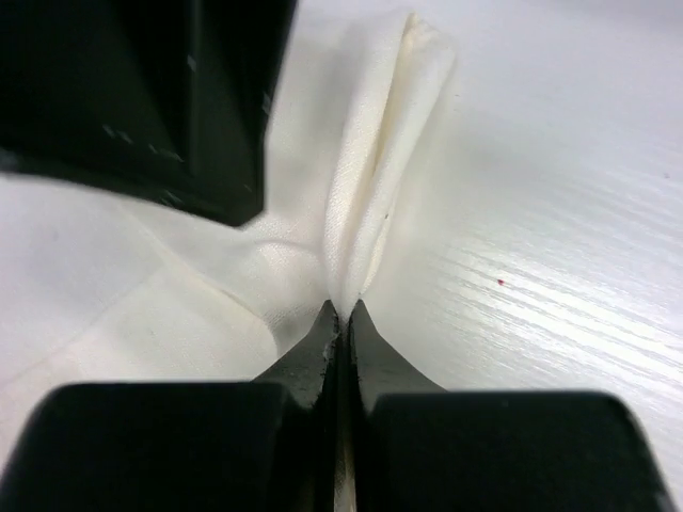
Question: Is the spot at [185, 316] located more distant from the camera compared to the spot at [253, 115]?
Answer: Yes.

Question: Is the separation between the spot at [86, 248] and the camera under 10 inches?
Answer: Yes.

Question: Tell me by how much the spot at [355, 28] is farther from the camera than the spot at [105, 128]. Give it in inches.
Answer: 4.3 inches.

Question: The spot at [109, 77] is how far from the camera, in inches?
Answer: 2.9 inches.

Question: how far away is the spot at [180, 352] from the camera in this shot
Give it in inches.
Answer: 6.7 inches.

Question: Measure how far the spot at [180, 352] and the spot at [86, 248] are from each other. Give it in inches.
Answer: 2.7 inches.

